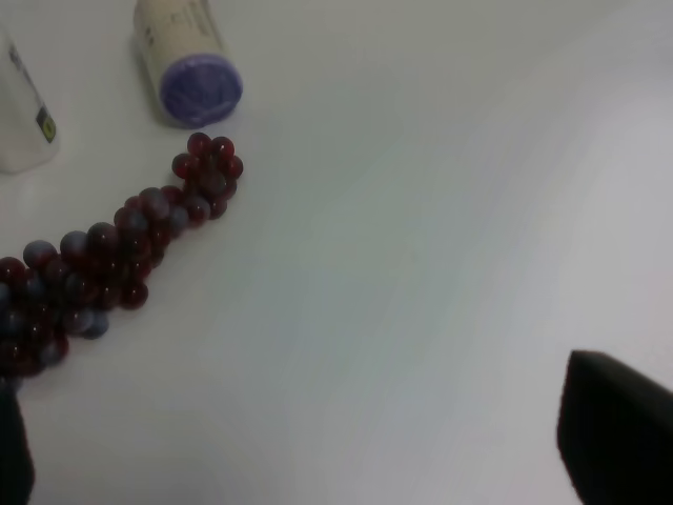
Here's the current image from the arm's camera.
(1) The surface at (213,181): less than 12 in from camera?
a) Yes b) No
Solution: b)
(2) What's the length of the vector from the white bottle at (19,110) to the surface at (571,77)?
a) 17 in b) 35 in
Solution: a)
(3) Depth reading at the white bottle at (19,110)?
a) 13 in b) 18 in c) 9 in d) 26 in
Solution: b)
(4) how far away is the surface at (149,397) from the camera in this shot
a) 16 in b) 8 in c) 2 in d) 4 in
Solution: a)
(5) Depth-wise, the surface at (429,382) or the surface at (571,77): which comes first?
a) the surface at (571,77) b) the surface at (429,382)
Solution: b)
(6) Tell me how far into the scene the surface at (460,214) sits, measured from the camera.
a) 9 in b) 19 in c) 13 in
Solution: b)
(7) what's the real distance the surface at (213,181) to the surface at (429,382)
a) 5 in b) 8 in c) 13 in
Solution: b)
